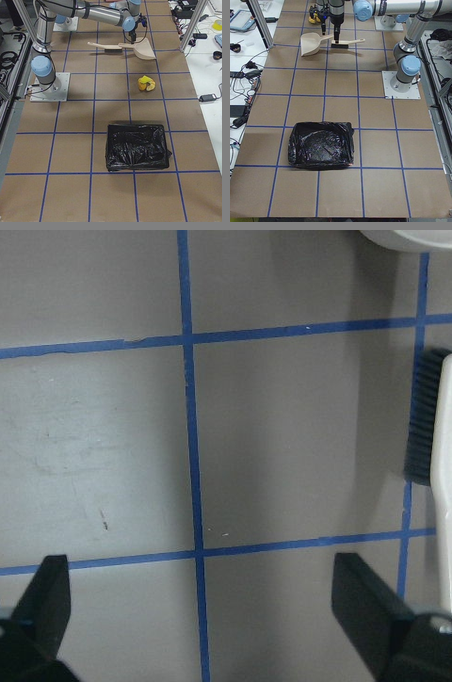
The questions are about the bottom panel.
the brush at pixel (445, 465) ahead of fingertips along the gripper's axis (meters)	0.276
the brush at pixel (445, 465) left or right of hand	right
